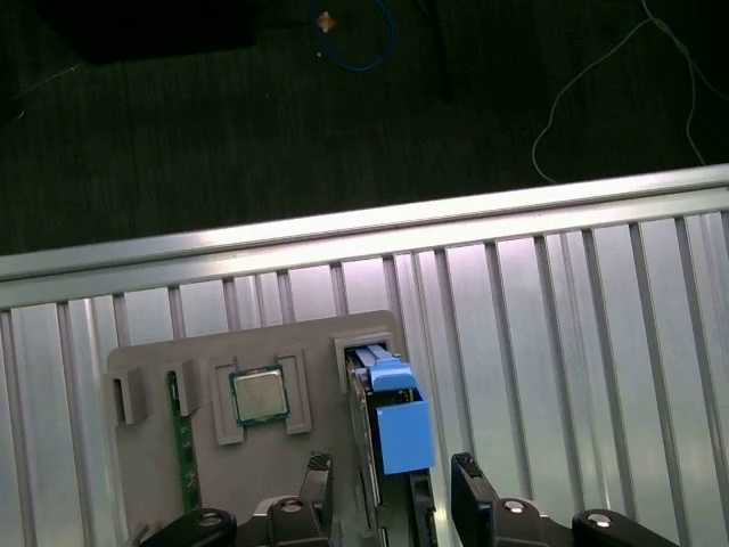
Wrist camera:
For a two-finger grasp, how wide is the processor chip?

approximately 3.5 centimetres

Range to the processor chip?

approximately 30.6 centimetres

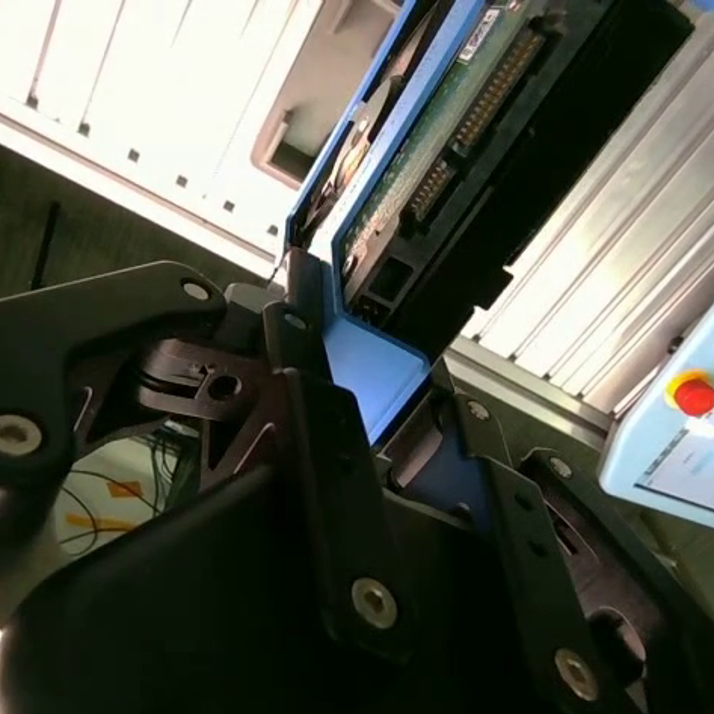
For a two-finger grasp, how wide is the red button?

approximately 3.0 centimetres

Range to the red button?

approximately 47.2 centimetres

